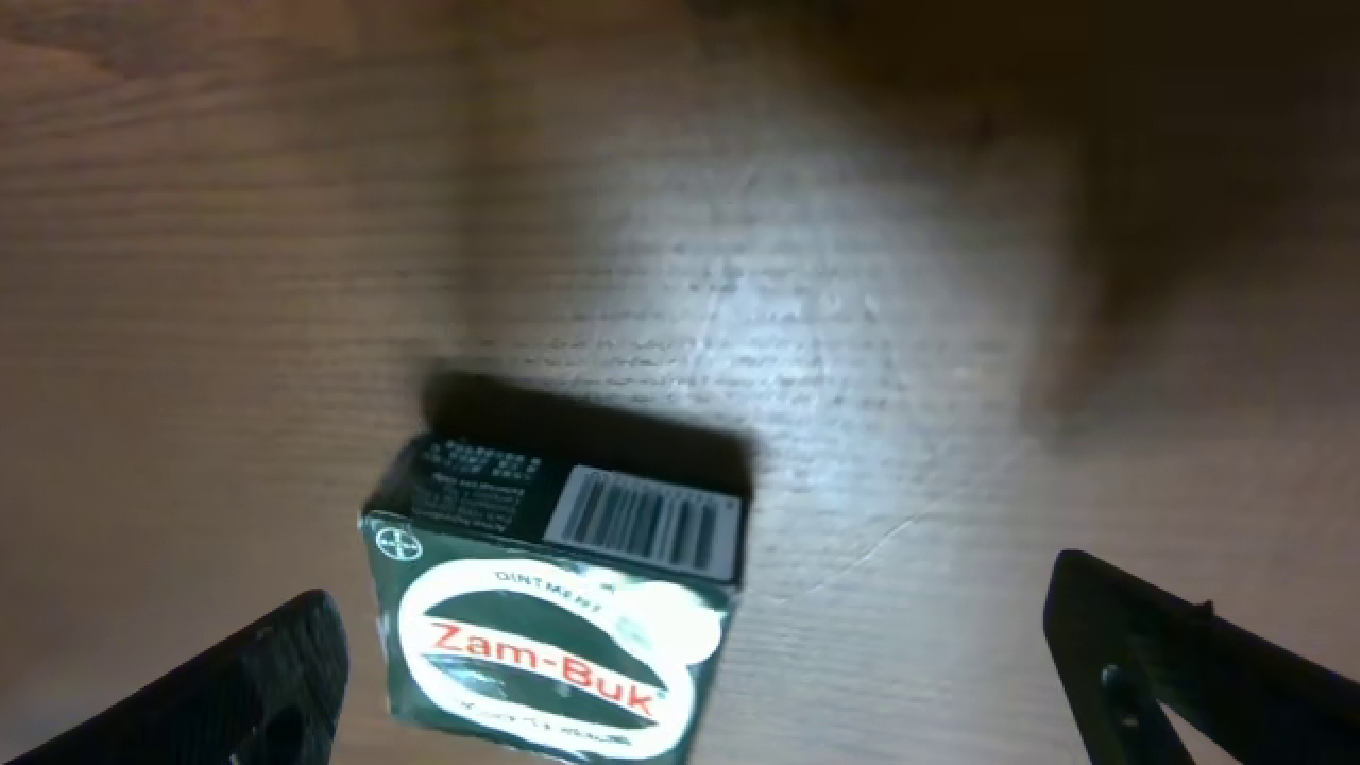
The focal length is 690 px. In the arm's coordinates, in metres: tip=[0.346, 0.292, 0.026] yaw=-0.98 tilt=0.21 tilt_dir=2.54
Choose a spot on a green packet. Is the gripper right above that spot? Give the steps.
Green packet: pixel (555, 564)
Going straight down, the gripper lands at: (695, 546)
Offset right in the image ~ -0.022 m
Offset up in the image ~ -0.002 m
Image right, in the arm's axes = (cos(yaw), sin(yaw)) = (cos(-0.98), sin(-0.98)) = (0.557, -0.830)
Image up, in the arm's axes = (-sin(yaw), cos(yaw)) = (0.830, 0.557)
Move = offset right * image right + offset up * image up = -0.022 * (0.557, -0.830) + (-0.002) * (0.830, 0.557) = (-0.014, 0.017) m
Target = tip + move = (0.346, 0.292) + (-0.014, 0.017) = (0.332, 0.309) m
Distance to move = sqrt((-0.014)**2 + 0.017**2) = 0.022 m
Lined up (within 0.02 m)? 0.022 >= 0.02, so no
